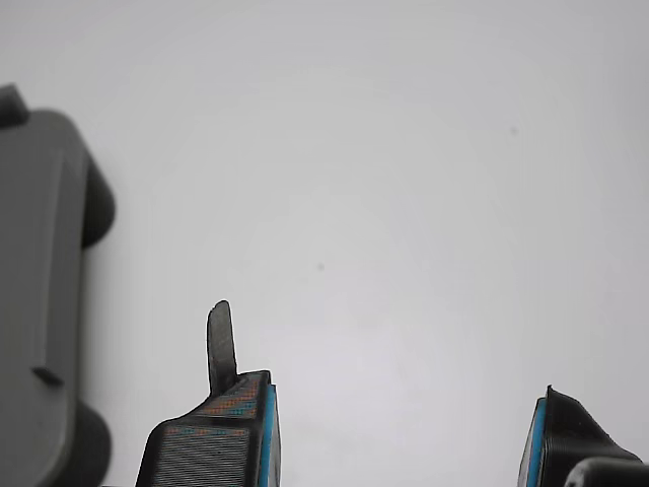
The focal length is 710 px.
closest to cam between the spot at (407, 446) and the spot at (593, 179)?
the spot at (407, 446)
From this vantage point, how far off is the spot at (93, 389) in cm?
roughly 29.3 centimetres
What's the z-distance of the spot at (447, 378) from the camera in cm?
roughly 28.9 centimetres
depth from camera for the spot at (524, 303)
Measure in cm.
roughly 30.2 centimetres
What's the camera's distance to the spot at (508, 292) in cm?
roughly 30.5 centimetres
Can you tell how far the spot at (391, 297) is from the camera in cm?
roughly 30.7 centimetres
